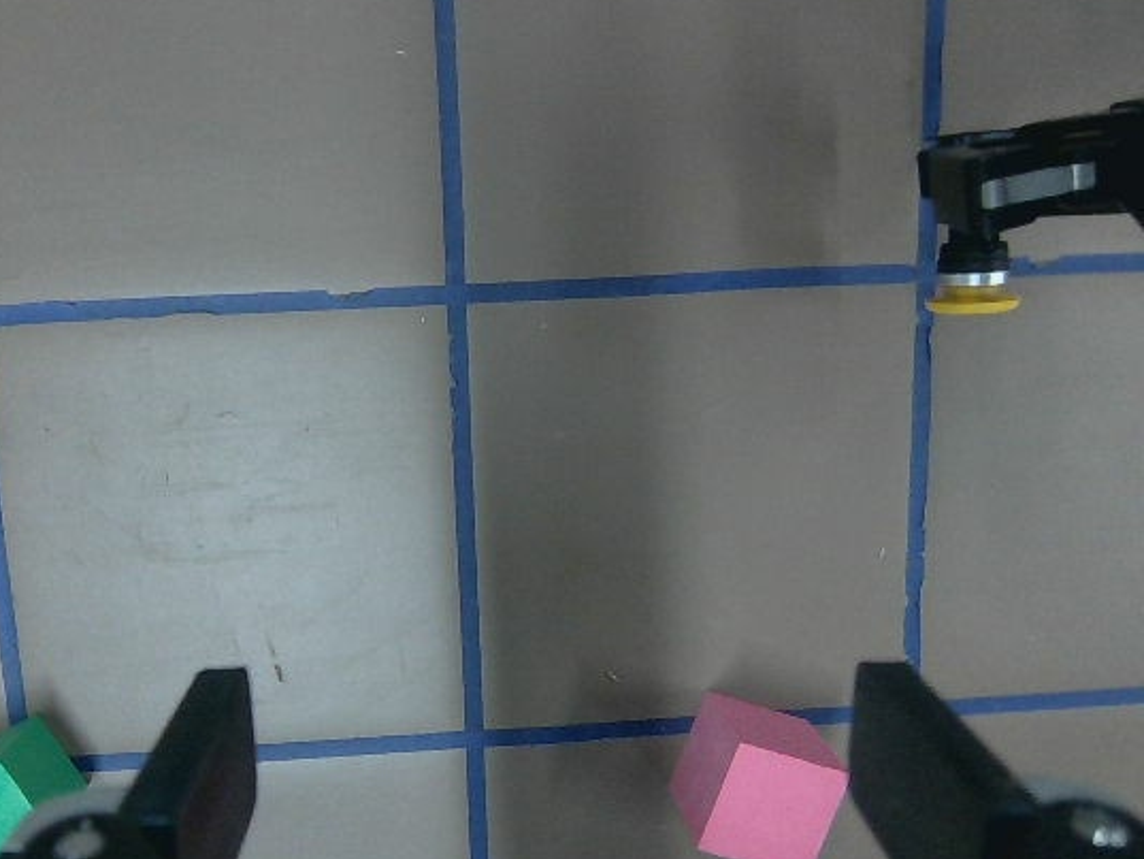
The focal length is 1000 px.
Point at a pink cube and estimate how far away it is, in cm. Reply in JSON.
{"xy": [757, 787], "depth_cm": 49.3}
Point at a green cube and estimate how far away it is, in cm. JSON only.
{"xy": [15, 770], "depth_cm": 49.7}
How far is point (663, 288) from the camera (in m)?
0.503
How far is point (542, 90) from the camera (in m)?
0.483
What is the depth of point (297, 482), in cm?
51.3
